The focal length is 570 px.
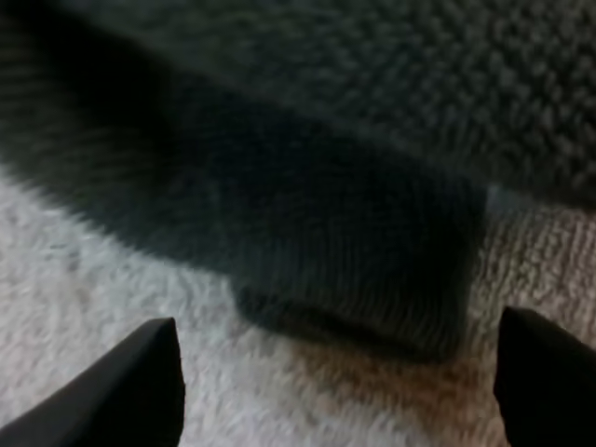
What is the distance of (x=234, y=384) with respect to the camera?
14.8cm

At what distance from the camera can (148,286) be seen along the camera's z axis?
15.6 centimetres

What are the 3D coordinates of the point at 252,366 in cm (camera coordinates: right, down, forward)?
(-1.3, 3.4, 14.6)

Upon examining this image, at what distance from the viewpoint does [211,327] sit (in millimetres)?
149

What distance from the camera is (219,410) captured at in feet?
0.491

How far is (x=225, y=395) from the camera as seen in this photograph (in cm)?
14.9

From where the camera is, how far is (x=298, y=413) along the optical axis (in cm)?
14.2

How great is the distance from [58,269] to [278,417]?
0.256 feet

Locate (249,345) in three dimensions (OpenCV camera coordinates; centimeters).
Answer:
(-1.4, 2.9, 14.6)

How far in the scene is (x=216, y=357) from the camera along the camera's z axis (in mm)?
149

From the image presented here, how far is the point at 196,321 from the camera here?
0.151 m

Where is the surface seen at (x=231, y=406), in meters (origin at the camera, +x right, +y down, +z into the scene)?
(-0.019, 0.045, 0.148)

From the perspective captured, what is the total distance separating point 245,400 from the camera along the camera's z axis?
0.147 m
